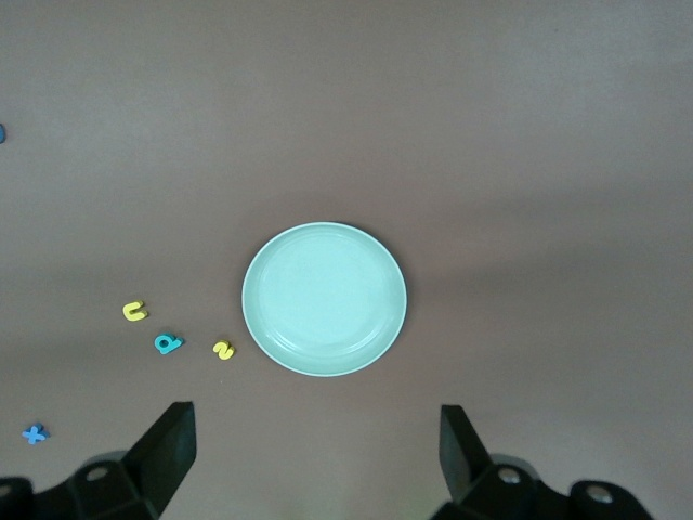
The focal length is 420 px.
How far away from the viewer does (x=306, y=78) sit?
45.9 centimetres

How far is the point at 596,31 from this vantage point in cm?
45.0

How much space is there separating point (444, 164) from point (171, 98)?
1.038 ft

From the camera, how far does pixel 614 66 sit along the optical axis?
0.460 m

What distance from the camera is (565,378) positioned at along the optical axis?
22.21 inches

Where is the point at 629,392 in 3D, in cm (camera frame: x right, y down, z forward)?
(38.7, 18.1, 57.3)

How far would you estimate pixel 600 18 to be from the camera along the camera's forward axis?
1.466 ft

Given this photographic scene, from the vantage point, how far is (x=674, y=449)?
1.966 ft

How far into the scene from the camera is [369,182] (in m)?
0.491

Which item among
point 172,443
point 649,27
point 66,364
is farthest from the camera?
point 66,364

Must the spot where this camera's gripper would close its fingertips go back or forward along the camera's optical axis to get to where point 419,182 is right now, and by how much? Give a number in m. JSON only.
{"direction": "forward", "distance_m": 0.328}

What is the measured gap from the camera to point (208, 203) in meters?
0.495

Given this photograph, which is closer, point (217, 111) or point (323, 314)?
point (217, 111)

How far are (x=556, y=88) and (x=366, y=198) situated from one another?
24.5 cm

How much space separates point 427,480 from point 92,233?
1.849 feet

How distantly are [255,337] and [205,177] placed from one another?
20.0 cm

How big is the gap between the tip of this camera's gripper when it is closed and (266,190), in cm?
36.8

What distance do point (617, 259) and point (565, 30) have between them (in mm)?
276

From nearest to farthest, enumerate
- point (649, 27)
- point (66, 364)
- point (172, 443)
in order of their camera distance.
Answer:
point (172, 443), point (649, 27), point (66, 364)

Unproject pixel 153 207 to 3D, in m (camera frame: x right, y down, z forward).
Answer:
(-0.233, -0.064, 0.495)

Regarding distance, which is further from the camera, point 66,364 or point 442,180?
point 66,364

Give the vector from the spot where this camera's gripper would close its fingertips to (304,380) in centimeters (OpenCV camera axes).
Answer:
(-4.9, 10.0, 39.8)

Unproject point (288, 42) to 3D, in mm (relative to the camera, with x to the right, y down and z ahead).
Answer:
(-65, -236, 449)

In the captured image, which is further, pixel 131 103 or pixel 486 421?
pixel 486 421

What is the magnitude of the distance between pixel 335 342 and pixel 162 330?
223 mm

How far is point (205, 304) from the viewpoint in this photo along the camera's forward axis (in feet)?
1.739

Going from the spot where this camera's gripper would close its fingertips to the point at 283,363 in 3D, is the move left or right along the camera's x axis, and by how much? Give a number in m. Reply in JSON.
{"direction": "left", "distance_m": 0.072}
